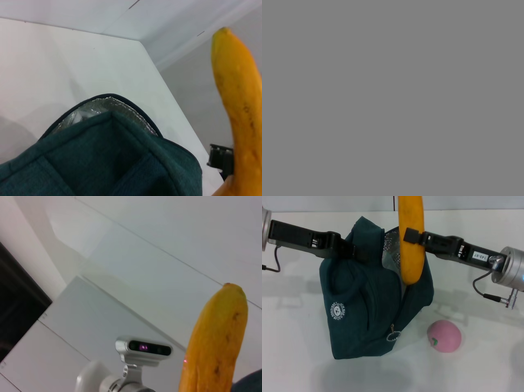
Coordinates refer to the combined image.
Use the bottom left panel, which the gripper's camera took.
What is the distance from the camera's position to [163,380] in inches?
52.16

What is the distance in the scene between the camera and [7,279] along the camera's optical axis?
9.137ft

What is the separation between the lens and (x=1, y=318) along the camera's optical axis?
10.189 ft

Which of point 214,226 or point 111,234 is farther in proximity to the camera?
point 111,234

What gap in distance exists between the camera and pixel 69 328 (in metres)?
1.45

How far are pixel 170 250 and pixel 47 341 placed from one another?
41.86 inches

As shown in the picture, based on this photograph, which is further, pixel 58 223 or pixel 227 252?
pixel 58 223

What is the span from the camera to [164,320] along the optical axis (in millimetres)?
1161

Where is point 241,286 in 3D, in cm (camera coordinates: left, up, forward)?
(-25.4, 2.1, 59.2)

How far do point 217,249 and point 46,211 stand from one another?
0.74 meters

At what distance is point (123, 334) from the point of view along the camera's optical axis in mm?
1414

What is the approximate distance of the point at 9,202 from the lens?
1232mm

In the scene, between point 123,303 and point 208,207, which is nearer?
point 208,207

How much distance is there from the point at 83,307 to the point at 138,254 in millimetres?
788

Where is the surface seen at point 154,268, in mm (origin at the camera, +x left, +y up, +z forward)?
(-67, 85, 782)

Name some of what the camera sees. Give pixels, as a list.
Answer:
- banana [215, 347]

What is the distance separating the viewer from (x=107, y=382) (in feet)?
1.52

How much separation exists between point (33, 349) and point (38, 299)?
1.99 meters
